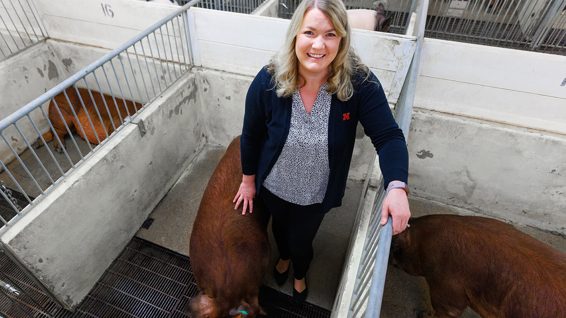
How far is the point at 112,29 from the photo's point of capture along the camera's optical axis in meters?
3.53

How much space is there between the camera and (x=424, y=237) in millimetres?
2426

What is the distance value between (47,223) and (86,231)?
1.24 ft

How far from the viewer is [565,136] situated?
9.25ft

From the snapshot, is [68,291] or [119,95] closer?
[68,291]

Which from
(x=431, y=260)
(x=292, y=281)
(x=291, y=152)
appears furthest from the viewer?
(x=292, y=281)

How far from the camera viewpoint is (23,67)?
11.9 feet

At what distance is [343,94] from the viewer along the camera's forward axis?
4.82 feet

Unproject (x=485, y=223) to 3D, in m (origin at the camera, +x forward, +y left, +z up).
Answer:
(2.31, -1.34, -0.44)

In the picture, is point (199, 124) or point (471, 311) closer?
point (471, 311)

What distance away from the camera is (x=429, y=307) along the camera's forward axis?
2.64 metres

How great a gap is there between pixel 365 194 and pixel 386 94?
3.34 ft

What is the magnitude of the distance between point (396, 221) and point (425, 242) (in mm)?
1197

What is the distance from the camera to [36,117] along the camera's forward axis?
3.97 metres

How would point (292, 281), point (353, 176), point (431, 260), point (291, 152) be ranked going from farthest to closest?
point (353, 176), point (292, 281), point (431, 260), point (291, 152)

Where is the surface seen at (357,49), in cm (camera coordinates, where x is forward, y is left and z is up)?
(287, -61, 92)

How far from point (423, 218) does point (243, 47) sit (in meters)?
2.20

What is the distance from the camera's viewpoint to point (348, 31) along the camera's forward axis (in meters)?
1.44

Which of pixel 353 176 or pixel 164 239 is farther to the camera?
pixel 353 176

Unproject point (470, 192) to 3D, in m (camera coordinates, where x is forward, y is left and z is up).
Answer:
(3.36, -1.80, -0.33)

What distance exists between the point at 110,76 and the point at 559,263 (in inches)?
176

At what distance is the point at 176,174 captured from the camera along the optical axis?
3.56m

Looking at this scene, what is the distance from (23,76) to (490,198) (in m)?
5.27
